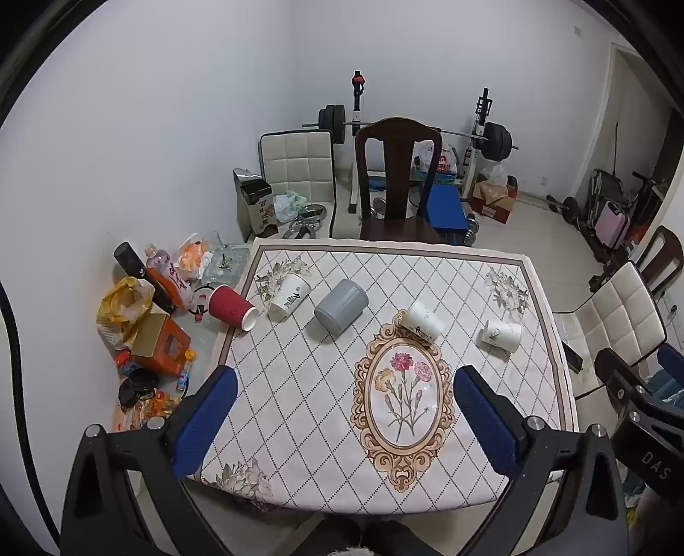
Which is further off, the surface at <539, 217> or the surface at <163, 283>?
The surface at <539, 217>.

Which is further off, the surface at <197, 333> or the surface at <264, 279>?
The surface at <264, 279>.

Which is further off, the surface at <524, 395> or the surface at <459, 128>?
The surface at <459, 128>.

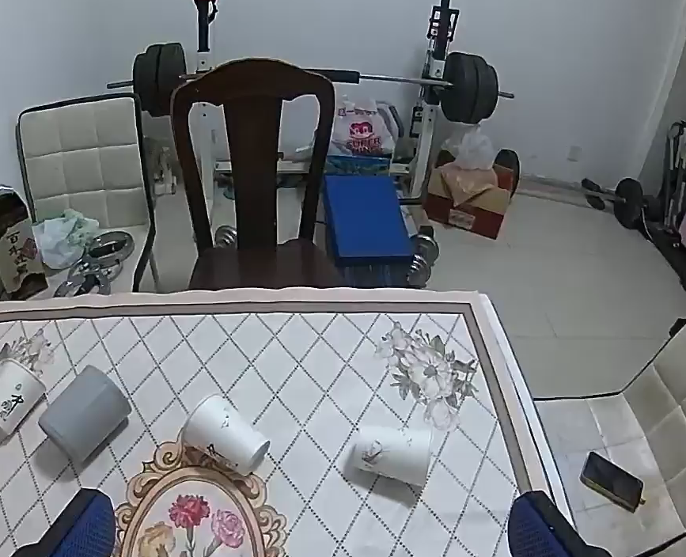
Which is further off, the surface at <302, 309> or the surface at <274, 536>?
The surface at <302, 309>.

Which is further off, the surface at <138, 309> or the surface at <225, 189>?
The surface at <225, 189>.

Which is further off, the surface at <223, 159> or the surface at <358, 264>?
The surface at <223, 159>.

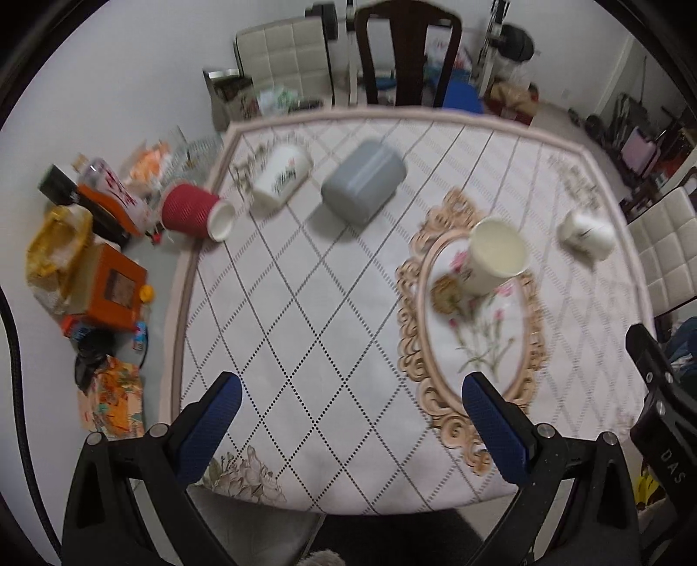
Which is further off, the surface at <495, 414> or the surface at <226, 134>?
The surface at <226, 134>.

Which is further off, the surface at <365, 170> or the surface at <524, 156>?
The surface at <524, 156>.

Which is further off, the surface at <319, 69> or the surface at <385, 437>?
The surface at <319, 69>.

